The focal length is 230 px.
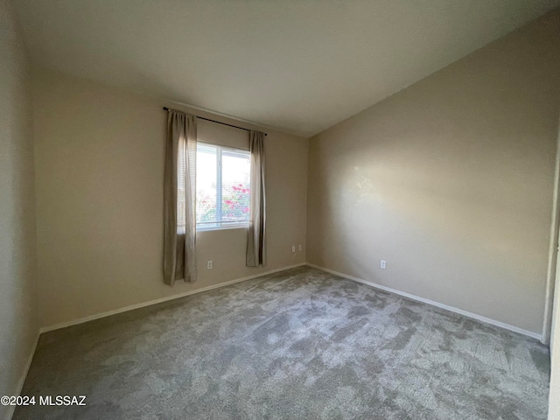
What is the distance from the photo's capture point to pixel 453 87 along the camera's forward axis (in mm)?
2803

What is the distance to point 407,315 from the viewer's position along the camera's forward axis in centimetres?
266

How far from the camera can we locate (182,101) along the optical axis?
2869 mm

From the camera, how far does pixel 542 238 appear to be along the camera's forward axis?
230cm

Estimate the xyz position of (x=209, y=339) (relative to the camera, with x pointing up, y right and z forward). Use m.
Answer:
(-1.20, -0.65, 2.11)

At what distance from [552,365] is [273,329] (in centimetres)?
193

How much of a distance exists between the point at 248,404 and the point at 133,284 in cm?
199

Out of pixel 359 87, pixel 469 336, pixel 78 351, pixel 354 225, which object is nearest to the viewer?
pixel 78 351

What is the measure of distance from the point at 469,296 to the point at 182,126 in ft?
13.3

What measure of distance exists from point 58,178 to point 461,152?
4409mm

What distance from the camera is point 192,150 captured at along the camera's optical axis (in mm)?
2977

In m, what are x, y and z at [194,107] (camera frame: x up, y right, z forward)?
(1.36, -1.13, 3.01)

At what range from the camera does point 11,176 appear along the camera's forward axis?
58.3 inches

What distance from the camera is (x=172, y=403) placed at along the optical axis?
145 centimetres

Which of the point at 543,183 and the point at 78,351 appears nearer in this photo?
the point at 78,351

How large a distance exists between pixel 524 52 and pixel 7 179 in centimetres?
457

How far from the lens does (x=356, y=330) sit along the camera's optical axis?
2.33 meters

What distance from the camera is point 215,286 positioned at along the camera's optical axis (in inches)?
132

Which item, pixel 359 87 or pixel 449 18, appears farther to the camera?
pixel 359 87

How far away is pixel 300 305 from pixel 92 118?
10.2 feet

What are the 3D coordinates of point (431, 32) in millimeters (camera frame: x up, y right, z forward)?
(1799, 1541, 2312)

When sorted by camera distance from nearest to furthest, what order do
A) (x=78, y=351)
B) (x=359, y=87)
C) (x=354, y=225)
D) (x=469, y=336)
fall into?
(x=78, y=351) < (x=469, y=336) < (x=359, y=87) < (x=354, y=225)

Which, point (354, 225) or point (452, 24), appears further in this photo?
point (354, 225)
